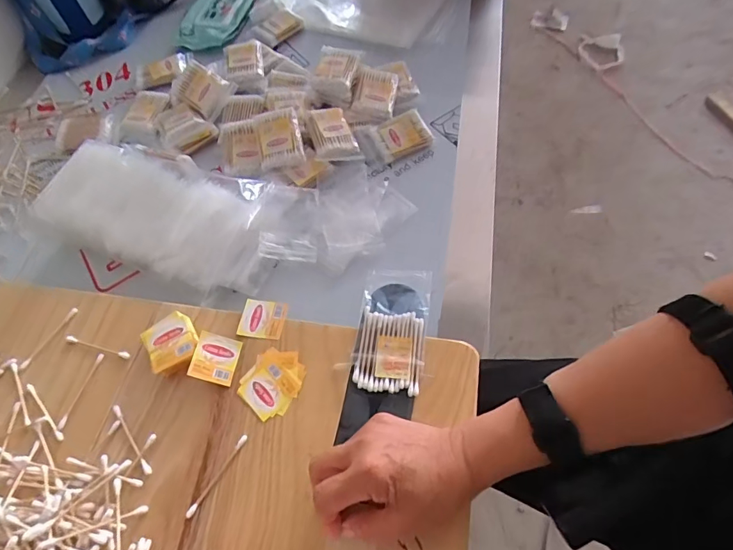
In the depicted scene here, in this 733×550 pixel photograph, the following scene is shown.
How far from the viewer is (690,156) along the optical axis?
1.122m

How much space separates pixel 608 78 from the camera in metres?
1.288

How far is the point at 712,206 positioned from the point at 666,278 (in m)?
0.234

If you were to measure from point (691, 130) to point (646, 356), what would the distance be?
3.806 feet

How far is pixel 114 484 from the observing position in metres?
0.369

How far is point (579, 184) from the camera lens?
44.37 inches

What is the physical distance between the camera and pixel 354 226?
54.7 cm

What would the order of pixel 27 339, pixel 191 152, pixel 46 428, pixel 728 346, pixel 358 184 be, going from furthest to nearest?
1. pixel 191 152
2. pixel 358 184
3. pixel 27 339
4. pixel 46 428
5. pixel 728 346

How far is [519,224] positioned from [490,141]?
1.641 ft

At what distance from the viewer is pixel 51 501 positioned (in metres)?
0.357

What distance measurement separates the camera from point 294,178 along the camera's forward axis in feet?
1.913

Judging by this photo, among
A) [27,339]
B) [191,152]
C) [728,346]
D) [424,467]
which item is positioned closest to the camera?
[728,346]

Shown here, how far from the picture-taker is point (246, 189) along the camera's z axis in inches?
21.50

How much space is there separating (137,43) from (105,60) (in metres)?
0.059

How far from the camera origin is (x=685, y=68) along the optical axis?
4.118 ft

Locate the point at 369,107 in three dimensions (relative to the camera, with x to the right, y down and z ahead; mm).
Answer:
(4, -228, 618)

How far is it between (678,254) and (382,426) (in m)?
0.930

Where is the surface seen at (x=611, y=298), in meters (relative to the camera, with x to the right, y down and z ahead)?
(0.521, 0.049, 0.968)

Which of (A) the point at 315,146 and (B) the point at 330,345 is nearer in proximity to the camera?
(B) the point at 330,345

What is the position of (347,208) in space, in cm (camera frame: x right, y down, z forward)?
(-2.3, -8.2, 55.7)

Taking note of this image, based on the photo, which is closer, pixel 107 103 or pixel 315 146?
pixel 315 146

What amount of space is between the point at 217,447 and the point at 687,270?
99.6 centimetres

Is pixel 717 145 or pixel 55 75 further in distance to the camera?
pixel 717 145
